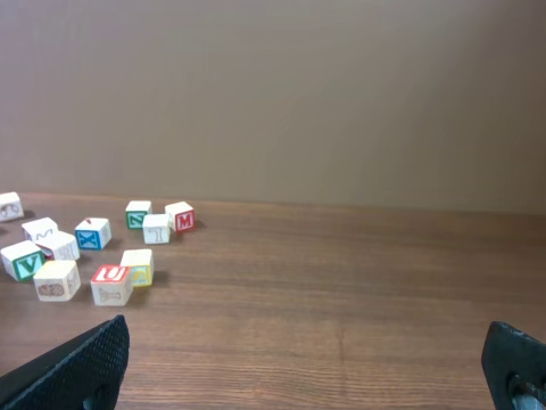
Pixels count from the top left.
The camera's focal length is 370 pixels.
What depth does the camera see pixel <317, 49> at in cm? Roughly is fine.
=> 54 cm
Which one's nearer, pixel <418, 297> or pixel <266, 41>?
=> pixel <418, 297>
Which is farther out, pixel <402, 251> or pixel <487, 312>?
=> pixel <402, 251>
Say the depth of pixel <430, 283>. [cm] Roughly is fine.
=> 45 cm
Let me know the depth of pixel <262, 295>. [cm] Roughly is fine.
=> 42 cm
